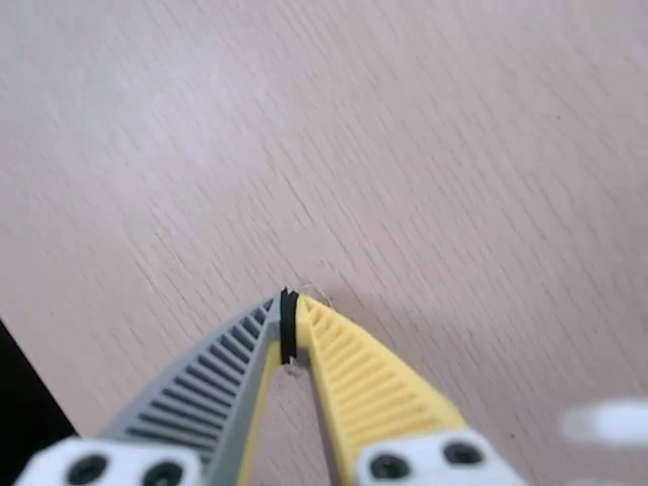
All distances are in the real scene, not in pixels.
Q1. Straight-line distance, the spot at (125, 278) to the spot at (365, 266)?
A1. 74 mm

Q2. Tell me how far into the scene the spot at (365, 266) sits, measured from the camera.
A2. 134 mm

Q3. In this photo, does the spot at (610, 418) lie less than 300 mm from the point the shot was taken from?
A3. yes

Q4. Depth estimate for the spot at (480, 161), please.
A4. 126 mm

Q5. Find out if the spot at (368, 54) is farther than 93 mm from the camera
A5. yes

